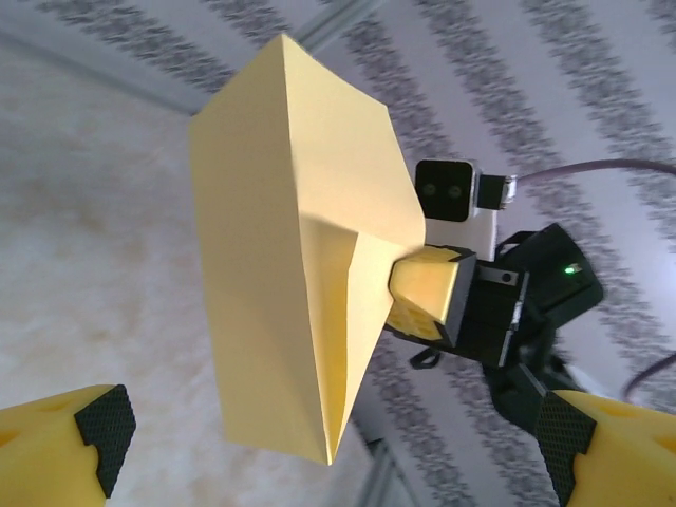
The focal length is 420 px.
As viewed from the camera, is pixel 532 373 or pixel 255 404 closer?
pixel 255 404

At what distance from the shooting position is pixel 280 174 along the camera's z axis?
17.5cm

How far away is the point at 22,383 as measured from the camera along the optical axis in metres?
0.31

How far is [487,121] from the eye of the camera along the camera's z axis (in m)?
0.69

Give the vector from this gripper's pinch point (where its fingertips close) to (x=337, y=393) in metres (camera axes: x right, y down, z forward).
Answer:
(0.002, 0.023, 0.080)

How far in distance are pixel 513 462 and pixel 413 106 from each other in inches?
25.72

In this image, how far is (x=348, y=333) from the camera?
0.17 meters

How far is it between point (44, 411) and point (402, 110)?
0.75 m

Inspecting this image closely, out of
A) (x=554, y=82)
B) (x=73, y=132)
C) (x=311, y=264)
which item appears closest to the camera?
(x=311, y=264)

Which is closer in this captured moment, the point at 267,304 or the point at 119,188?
the point at 267,304

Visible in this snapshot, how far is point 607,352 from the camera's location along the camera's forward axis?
652 millimetres

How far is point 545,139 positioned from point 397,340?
424mm

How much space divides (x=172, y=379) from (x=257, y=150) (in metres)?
0.34

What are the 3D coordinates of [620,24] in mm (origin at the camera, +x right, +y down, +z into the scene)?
(438, -352, 622)

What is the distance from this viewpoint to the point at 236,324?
190 millimetres

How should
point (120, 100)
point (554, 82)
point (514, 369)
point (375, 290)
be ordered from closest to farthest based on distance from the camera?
point (375, 290), point (514, 369), point (120, 100), point (554, 82)

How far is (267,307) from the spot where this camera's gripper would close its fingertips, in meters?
0.09

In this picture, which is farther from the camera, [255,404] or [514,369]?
[514,369]

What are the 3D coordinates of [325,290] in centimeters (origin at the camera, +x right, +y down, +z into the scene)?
(-0.2, 1.4, 17.7)

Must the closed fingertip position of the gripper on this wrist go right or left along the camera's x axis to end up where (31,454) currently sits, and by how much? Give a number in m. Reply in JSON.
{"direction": "left", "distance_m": 0.048}

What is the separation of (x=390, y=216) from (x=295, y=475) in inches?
17.25

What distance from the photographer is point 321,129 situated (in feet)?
0.62

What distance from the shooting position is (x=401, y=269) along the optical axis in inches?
8.59

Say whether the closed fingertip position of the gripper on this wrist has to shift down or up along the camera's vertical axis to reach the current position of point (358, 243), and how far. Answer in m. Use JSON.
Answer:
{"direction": "up", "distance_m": 0.040}

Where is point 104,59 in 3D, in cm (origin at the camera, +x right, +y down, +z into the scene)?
(-32.6, -28.3, 58.9)

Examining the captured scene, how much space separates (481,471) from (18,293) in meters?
0.76

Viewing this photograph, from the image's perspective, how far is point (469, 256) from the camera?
0.798ft
